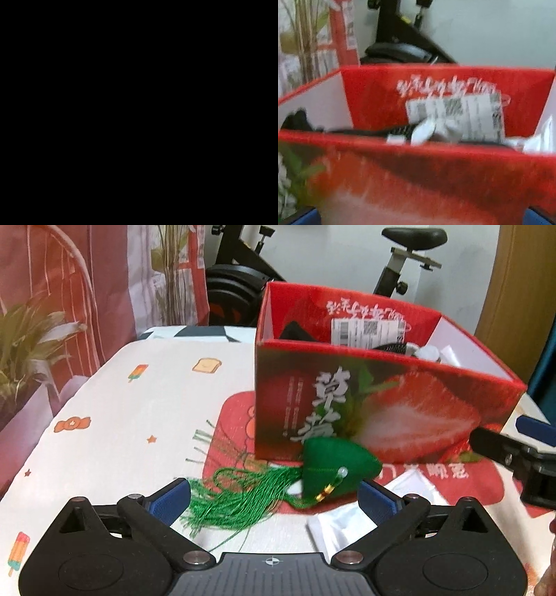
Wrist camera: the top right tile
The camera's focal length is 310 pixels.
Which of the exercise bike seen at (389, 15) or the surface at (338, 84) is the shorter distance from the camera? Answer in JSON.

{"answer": "surface at (338, 84)"}

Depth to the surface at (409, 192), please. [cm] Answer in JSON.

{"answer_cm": 20.9}

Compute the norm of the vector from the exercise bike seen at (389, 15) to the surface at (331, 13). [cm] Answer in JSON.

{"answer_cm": 23.0}

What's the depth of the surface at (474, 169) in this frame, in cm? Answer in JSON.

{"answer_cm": 18.7}

